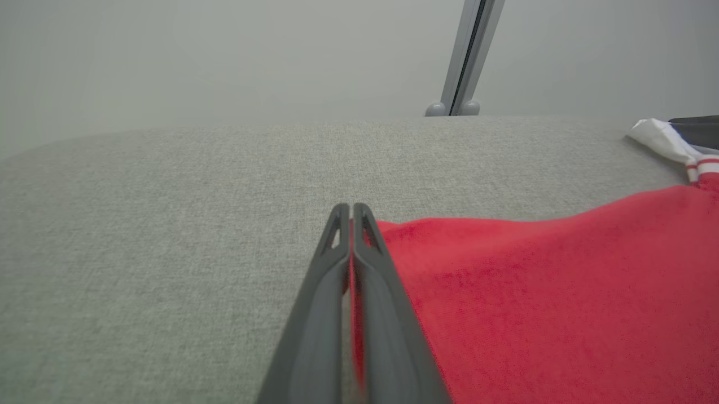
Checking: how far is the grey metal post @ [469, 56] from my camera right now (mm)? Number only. 499
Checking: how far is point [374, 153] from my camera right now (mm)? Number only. 217
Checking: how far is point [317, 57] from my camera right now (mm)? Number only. 453
